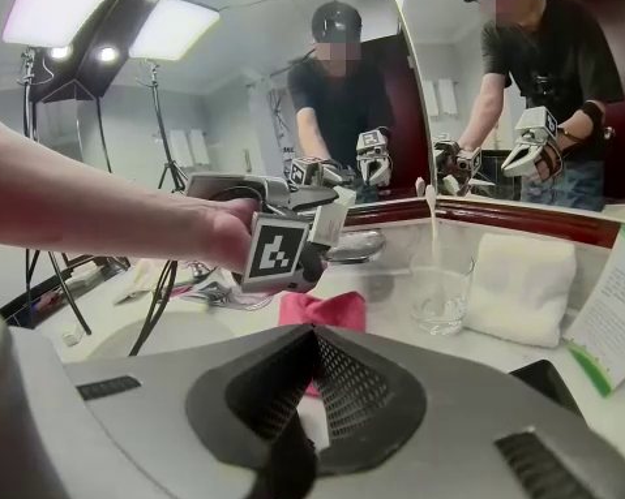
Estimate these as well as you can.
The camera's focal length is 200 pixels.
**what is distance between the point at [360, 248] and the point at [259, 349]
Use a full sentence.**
distance from the point at [360, 248] to the point at [259, 349] is roughly 0.245 m

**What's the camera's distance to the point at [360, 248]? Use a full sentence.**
The distance from the camera to the point at [360, 248] comes out to 0.300 m.

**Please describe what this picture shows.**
A person wearing a black shirt and a cap uses hand-held grippers at a bathroom counter, with their reflection visible in the mirrors behind it.

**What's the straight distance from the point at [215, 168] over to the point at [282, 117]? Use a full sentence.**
Measured point to point, the point at [215, 168] and the point at [282, 117] are 0.995 m apart.

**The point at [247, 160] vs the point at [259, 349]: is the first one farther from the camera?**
yes

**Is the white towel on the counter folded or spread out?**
The white towel is folded.

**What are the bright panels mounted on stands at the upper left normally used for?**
Providing light

